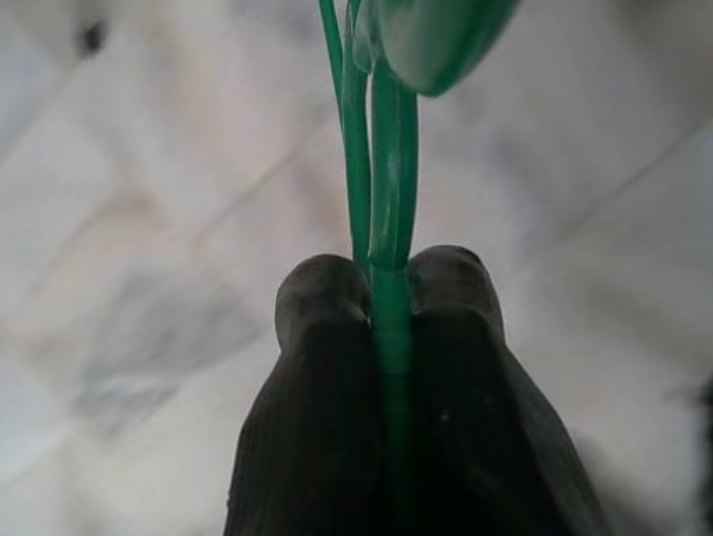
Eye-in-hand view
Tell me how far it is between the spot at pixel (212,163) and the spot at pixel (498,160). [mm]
From the spot at pixel (212,163) to the spot at pixel (498,160) it is 308 mm.
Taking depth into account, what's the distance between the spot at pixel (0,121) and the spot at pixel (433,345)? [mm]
Measured point to point, the spot at pixel (0,121) and the spot at pixel (433,345) are 828 mm apart.
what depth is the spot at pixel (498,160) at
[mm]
Along the camera's viewing axis, the spot at pixel (498,160) is 590 mm out.
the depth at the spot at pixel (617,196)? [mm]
The distance from the camera to the spot at pixel (617,196) comes out to 589 mm.
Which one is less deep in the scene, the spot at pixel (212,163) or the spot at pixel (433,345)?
Looking at the spot at pixel (212,163) and the spot at pixel (433,345), the camera sits closer to the spot at pixel (433,345).
